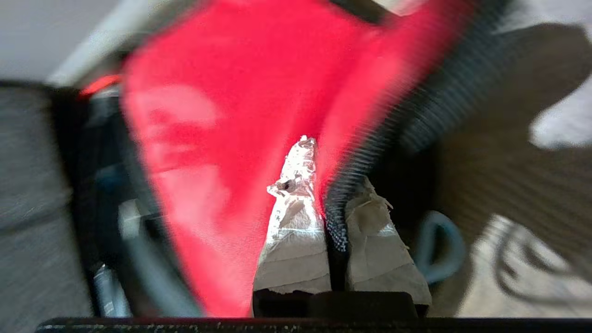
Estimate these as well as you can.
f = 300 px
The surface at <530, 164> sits 21.3 cm from the camera.
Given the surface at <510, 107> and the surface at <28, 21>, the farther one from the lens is the surface at <28, 21>.
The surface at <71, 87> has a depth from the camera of 60.8 cm.
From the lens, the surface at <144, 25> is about 42.4 cm away.
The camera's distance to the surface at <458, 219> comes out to 24.7 cm.
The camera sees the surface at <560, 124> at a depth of 20.0 cm.
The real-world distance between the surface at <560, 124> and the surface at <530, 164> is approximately 3.2 cm.
